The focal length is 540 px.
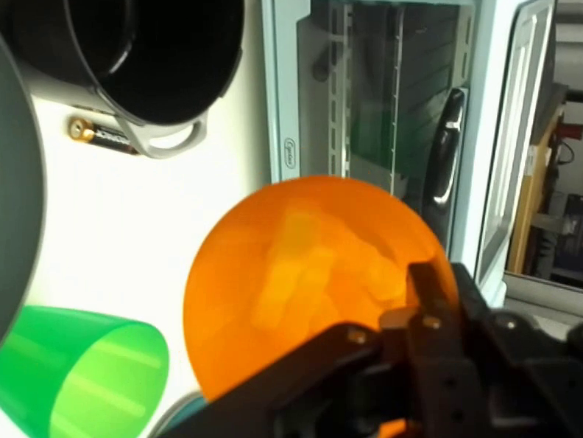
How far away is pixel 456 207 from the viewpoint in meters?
0.384

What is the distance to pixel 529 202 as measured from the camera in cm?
350.0

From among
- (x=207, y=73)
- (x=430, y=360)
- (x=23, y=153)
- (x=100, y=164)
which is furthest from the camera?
(x=100, y=164)

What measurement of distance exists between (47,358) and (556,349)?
23.9 cm

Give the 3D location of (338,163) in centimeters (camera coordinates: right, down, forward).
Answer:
(4.8, -5.7, 54.8)

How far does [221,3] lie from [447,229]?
8.55 inches

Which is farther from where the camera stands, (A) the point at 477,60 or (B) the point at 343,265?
(A) the point at 477,60

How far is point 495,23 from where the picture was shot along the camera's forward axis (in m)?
0.342

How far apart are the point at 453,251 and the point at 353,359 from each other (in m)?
0.310

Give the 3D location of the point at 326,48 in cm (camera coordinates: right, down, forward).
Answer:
(3.0, -14.2, 45.3)

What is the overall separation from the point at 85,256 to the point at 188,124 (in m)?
0.118

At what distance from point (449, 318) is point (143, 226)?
0.988 ft

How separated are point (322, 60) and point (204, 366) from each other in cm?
34.8

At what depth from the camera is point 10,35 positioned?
0.847 feet

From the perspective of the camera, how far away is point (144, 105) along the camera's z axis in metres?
0.311

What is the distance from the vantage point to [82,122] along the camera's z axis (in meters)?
0.330

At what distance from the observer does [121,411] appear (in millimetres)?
318

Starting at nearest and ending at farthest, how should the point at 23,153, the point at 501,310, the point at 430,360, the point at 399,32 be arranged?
the point at 430,360 → the point at 501,310 → the point at 23,153 → the point at 399,32

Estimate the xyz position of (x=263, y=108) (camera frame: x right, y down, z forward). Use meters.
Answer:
(-0.024, -0.097, 0.478)

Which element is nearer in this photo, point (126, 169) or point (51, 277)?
point (51, 277)

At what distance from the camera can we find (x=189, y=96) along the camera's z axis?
315 millimetres

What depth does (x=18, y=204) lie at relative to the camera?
11.12 inches
